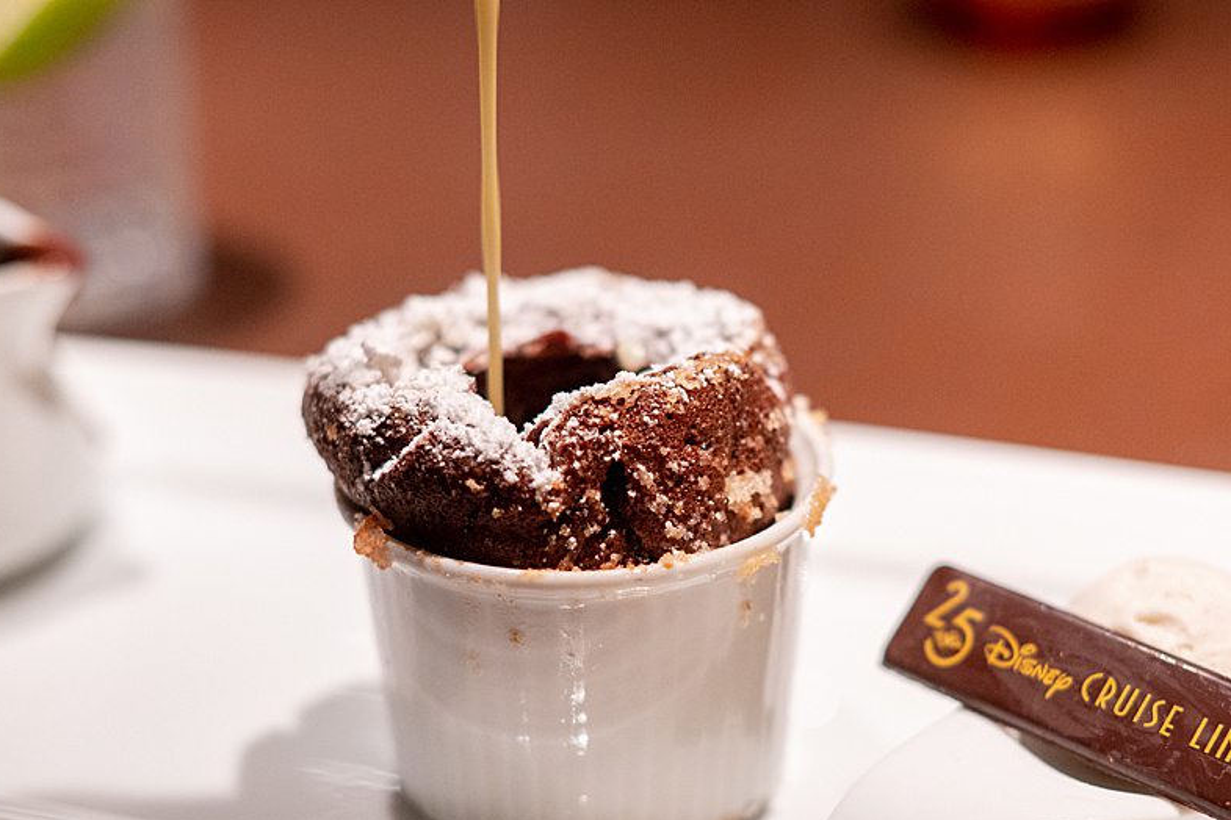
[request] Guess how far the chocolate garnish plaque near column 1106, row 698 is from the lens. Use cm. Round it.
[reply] 39 cm
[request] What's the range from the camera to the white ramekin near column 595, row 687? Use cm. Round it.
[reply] 39 cm
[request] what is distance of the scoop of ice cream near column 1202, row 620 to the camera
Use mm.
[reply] 403 mm
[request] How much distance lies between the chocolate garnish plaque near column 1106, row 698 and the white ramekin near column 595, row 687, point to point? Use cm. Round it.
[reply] 8 cm
